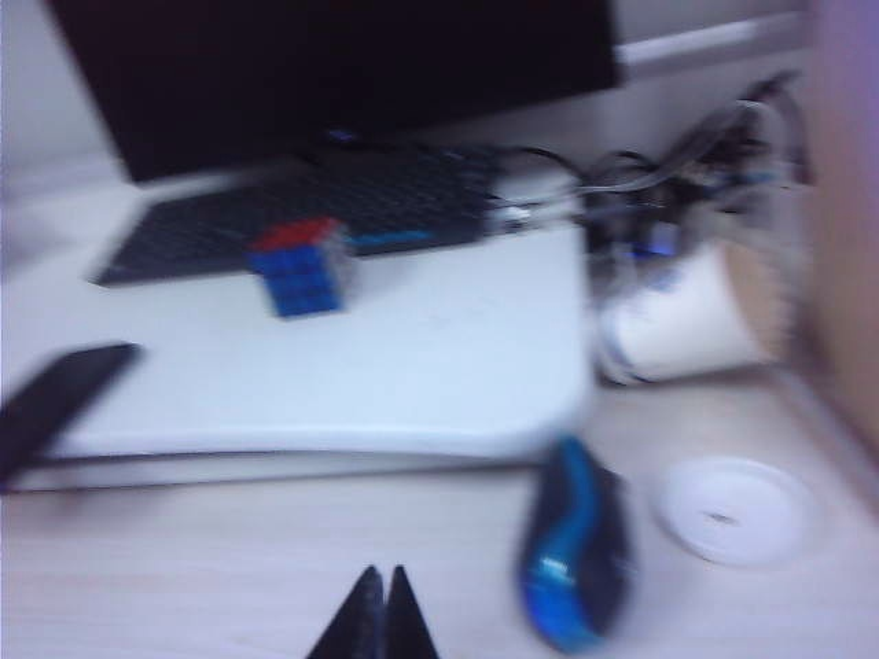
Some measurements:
the phone at (55, 398) side-to-side offset relative to the gripper (inches) = left by 11.0
tool tip to the white disc at (735, 512) along axis (inches) = 6.1
left or right from the fingertips to the cube at (300, 265) = left
the phone at (55, 398) along-axis offset from fingertips (inches) = 11.4
